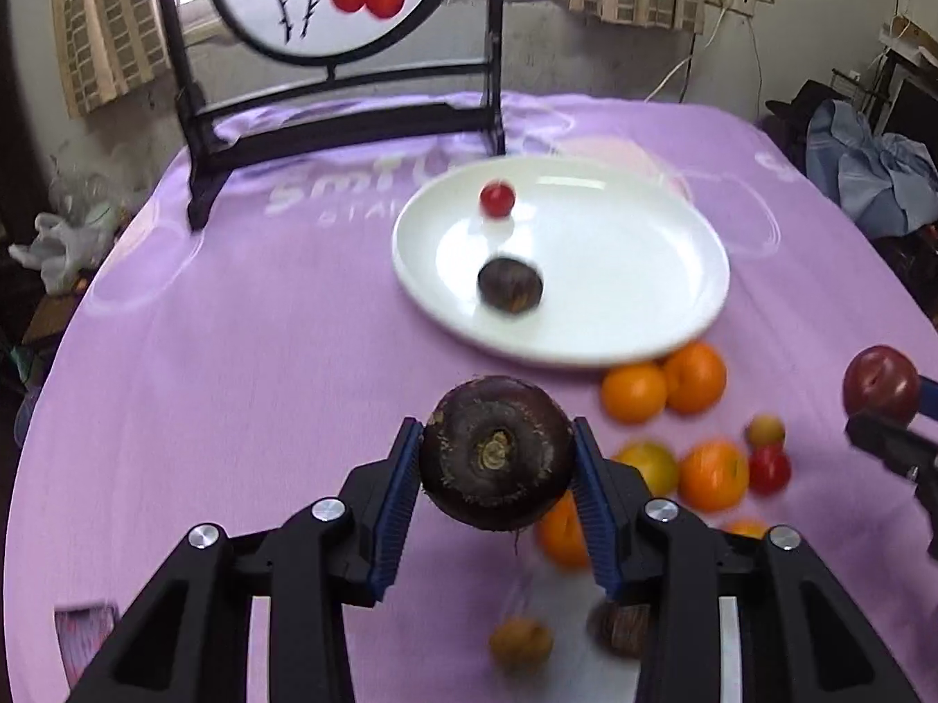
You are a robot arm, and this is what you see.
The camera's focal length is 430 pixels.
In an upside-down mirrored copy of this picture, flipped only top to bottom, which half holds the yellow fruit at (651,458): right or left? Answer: Right.
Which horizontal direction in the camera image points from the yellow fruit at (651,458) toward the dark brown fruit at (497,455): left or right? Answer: Left.
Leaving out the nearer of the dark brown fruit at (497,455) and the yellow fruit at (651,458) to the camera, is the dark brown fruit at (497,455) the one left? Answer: No.
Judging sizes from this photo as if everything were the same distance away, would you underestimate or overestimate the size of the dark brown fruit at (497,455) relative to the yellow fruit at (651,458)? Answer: Overestimate.
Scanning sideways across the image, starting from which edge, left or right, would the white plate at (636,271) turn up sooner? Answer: Right.
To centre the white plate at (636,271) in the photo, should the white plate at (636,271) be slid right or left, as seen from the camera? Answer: Left.
